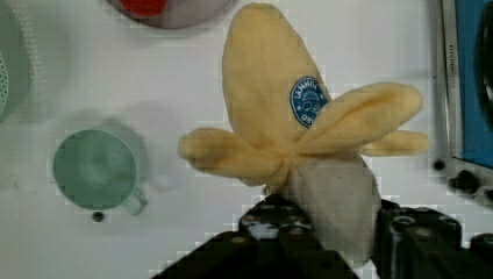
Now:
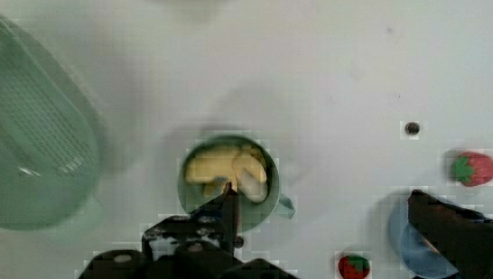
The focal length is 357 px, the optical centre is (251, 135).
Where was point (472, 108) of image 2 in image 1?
out of view
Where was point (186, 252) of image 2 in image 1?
on the gripper
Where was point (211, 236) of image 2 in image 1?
on the gripper
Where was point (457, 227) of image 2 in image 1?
on the gripper
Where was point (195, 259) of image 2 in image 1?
on the gripper
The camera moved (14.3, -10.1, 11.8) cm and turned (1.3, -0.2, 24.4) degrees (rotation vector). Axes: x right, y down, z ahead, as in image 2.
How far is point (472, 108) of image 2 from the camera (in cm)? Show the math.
Match in image 1: out of view, so can't triangulate
Depth: about 42.8 cm
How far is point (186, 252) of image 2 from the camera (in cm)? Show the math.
Match in image 1: it moves with the camera, so can't triangulate
Depth: about 9.7 cm
